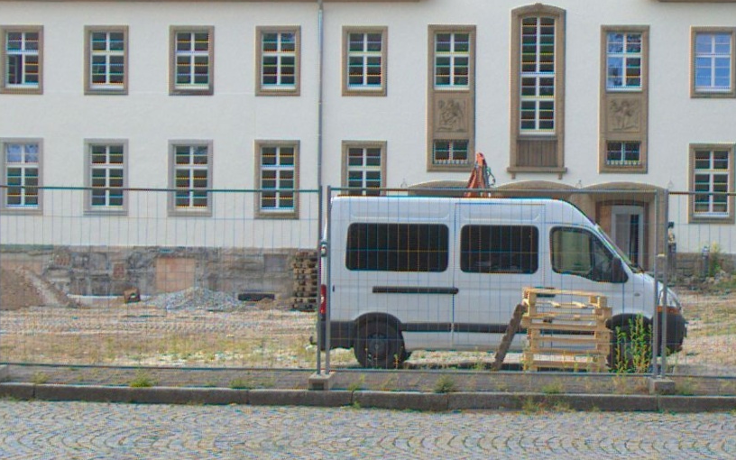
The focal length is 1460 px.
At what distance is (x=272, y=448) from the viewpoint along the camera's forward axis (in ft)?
35.7

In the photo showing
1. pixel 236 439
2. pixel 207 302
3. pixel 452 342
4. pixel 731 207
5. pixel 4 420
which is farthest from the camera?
pixel 731 207

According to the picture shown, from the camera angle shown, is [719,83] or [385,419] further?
[719,83]

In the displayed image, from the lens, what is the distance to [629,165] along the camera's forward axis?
48.4 meters

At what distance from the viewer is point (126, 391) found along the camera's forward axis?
15.1 m

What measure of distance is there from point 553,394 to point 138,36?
38.0m

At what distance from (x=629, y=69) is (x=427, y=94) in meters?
6.82

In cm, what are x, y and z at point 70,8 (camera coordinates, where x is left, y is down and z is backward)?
(1015, -722, -5082)

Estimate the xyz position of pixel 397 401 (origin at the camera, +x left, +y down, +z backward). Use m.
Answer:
(-0.30, 1.67, -14.83)

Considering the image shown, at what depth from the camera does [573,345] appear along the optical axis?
20.4 m

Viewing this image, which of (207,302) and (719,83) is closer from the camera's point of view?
(207,302)

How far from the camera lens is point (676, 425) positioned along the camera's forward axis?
12792 millimetres

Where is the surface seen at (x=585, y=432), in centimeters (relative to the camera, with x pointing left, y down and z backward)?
(-182, 162, -1209)

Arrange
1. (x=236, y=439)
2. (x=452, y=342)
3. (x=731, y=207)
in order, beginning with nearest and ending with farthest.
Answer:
(x=236, y=439), (x=452, y=342), (x=731, y=207)

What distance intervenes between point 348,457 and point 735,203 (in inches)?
1567

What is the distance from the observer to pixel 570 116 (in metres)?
48.8

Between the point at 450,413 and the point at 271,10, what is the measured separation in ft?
122

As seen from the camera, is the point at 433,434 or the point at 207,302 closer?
the point at 433,434

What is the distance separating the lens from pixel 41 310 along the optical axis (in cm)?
3817

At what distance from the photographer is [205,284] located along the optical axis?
50.2m

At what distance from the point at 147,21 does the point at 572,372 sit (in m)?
34.9

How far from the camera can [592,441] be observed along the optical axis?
446 inches

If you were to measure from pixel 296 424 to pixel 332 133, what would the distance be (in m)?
37.4
